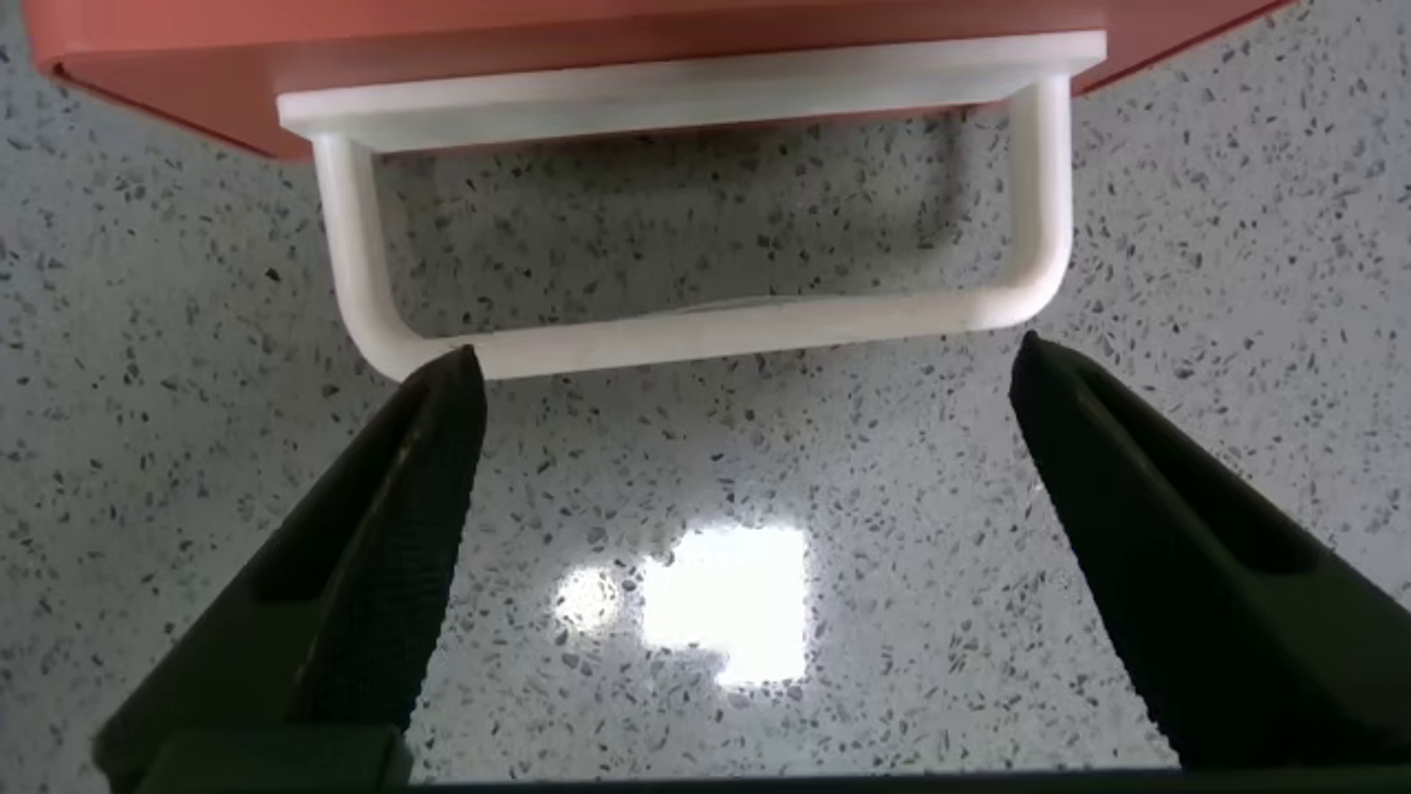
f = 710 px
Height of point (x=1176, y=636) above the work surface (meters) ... 0.116
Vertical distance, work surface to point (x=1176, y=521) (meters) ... 0.116
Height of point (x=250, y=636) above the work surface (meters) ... 0.120
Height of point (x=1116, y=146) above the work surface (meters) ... 0.000
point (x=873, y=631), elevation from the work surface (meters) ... 0.000
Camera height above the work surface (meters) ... 0.187
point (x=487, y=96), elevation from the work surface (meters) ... 0.058
